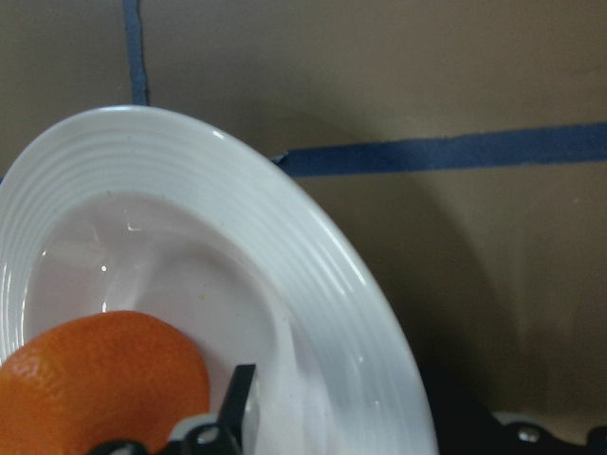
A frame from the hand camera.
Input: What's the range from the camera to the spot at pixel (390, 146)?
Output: 13.9 centimeters
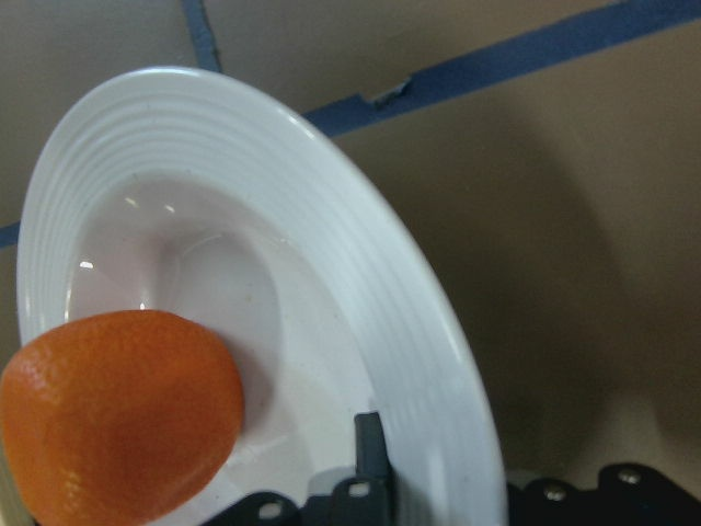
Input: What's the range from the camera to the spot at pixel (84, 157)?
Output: 16.1 centimeters
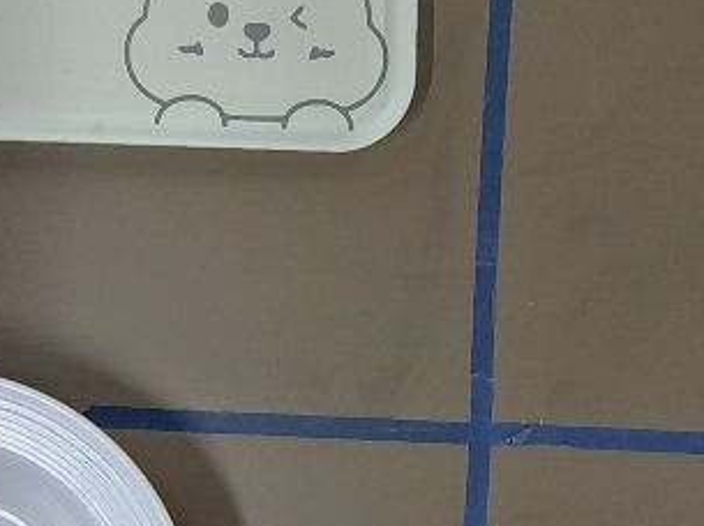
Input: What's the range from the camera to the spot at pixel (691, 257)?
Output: 47.8 centimeters
